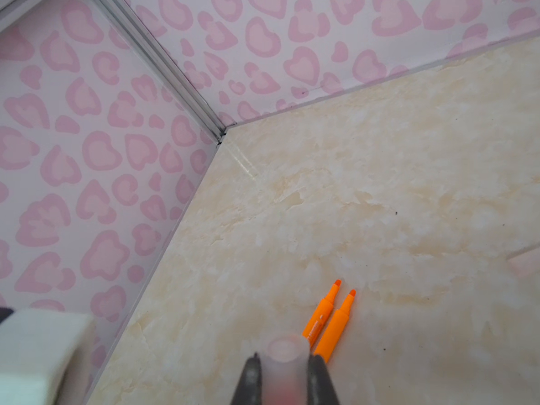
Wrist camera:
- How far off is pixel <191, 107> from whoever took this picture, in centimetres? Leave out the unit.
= 74.8
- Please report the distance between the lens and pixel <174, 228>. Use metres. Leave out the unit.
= 0.705
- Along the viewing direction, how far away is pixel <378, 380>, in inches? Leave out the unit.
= 10.8
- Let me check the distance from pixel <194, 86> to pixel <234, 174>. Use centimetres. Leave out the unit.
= 26.5
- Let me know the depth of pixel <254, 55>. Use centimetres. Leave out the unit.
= 60.7
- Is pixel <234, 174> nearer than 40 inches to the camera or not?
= Yes.
